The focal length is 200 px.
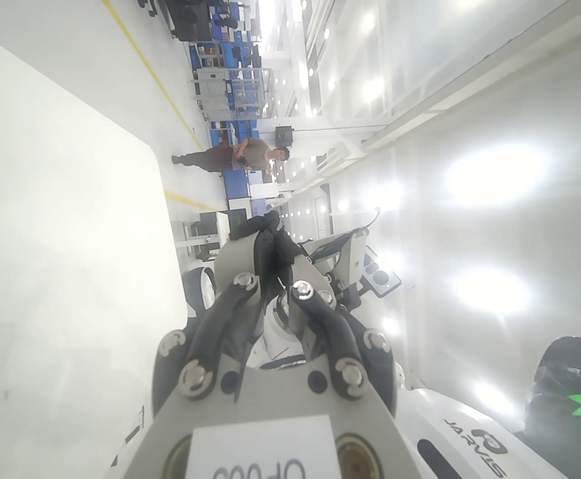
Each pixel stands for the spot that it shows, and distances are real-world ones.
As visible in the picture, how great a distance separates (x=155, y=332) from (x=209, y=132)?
22.755 feet

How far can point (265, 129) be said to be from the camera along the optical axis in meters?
6.81

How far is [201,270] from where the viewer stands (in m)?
2.47

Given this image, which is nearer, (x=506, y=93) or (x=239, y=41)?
(x=506, y=93)

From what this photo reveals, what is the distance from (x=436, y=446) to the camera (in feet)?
0.96

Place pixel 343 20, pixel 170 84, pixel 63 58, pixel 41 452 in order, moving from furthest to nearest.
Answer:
1. pixel 343 20
2. pixel 170 84
3. pixel 63 58
4. pixel 41 452

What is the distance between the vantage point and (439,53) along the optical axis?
5037 millimetres

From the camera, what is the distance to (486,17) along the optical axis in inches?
160.24

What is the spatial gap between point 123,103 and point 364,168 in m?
8.27

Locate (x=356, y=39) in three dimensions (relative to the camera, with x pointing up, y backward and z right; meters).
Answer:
(6.958, -7.081, 2.698)

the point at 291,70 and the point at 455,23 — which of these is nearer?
the point at 455,23

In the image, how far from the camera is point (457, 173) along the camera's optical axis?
17.852ft

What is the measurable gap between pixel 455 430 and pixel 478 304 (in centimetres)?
729.2

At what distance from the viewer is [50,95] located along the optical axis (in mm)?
307

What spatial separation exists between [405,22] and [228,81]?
5331mm

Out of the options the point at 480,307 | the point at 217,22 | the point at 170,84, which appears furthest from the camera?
the point at 480,307

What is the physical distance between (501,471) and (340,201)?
31.713 ft

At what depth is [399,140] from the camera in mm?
6977

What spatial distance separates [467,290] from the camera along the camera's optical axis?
5.59 metres

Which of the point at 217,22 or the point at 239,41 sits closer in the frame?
the point at 217,22

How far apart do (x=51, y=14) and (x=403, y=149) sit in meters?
8.14

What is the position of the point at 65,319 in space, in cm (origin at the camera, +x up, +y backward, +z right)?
(-11.2, -28.0, -29.6)

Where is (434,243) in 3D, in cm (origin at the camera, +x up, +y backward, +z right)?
(-16.8, -634.9, 485.5)
